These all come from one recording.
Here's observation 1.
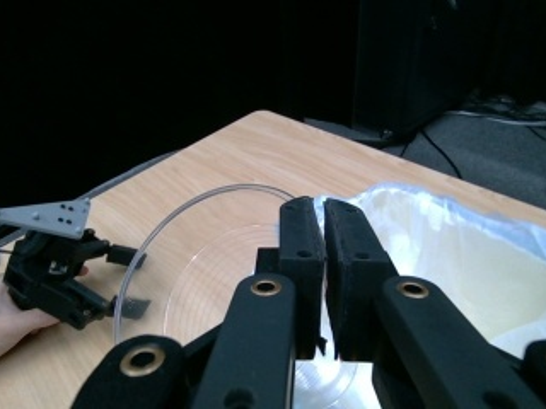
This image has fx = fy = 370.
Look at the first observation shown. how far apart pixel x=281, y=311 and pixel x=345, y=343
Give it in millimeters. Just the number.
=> 24
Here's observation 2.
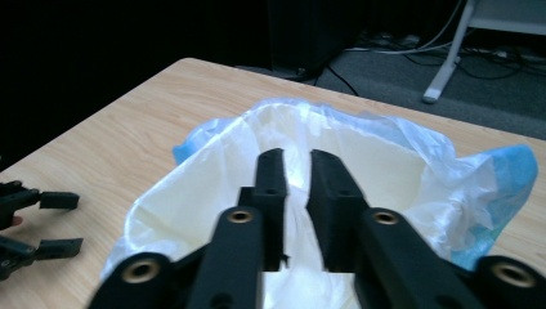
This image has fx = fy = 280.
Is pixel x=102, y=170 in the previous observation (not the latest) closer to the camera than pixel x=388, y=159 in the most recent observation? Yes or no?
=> No
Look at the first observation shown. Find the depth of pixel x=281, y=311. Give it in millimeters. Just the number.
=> 64
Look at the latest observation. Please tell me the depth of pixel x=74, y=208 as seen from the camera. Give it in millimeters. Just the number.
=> 375
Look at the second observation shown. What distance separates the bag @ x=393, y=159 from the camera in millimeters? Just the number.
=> 190
